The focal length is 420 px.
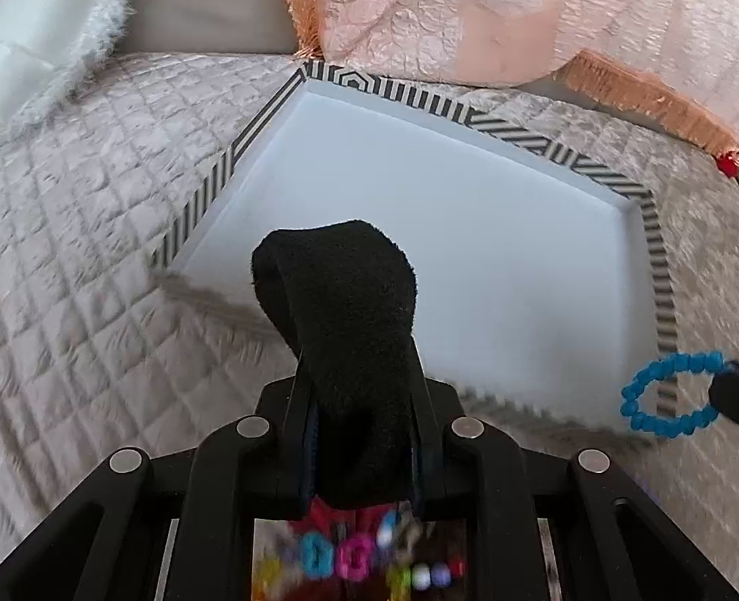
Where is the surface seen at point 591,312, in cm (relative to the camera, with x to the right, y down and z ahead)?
(16.2, 1.2, 27.5)

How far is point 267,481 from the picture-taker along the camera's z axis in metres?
0.07

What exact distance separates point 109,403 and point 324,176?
21.2 cm

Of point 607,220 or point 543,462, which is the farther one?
point 607,220

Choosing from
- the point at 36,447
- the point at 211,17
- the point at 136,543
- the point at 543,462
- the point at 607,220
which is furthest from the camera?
the point at 211,17

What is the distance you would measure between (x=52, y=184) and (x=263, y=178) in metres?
0.18

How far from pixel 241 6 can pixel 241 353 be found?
37.0cm

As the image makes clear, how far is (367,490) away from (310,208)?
21.9 centimetres

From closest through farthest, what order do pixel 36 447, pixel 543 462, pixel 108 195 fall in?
pixel 543 462
pixel 36 447
pixel 108 195

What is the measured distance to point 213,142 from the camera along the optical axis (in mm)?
305

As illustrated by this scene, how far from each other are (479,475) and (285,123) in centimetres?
31.3

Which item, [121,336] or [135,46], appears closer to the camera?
[121,336]

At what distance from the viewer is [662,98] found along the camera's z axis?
14.94 inches

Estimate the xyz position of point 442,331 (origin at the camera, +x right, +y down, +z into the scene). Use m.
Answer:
(0.044, 0.019, 0.251)

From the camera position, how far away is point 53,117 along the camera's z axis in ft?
0.95

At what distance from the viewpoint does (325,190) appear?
0.29 metres

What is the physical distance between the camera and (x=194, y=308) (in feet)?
0.78

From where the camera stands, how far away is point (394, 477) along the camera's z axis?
0.09 meters

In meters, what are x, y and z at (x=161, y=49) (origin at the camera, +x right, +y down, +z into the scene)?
(-0.247, -0.290, 0.384)

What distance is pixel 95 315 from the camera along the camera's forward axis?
225 mm

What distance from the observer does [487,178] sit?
0.32m

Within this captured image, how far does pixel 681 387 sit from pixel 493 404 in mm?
175

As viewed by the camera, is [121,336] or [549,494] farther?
[121,336]
